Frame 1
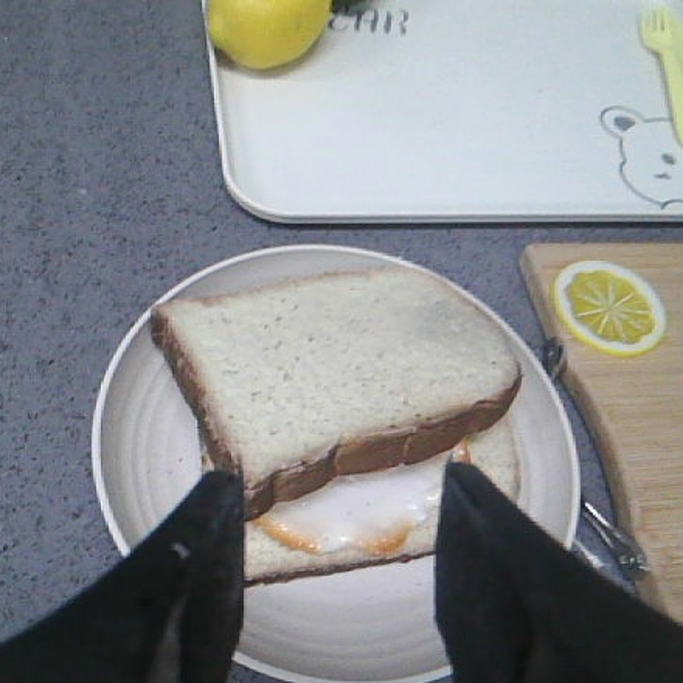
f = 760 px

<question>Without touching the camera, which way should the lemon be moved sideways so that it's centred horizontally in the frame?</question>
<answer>left</answer>
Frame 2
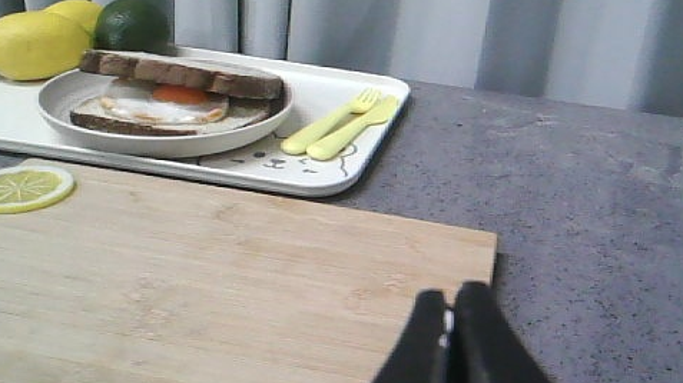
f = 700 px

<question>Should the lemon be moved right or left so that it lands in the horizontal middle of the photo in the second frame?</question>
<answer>right</answer>
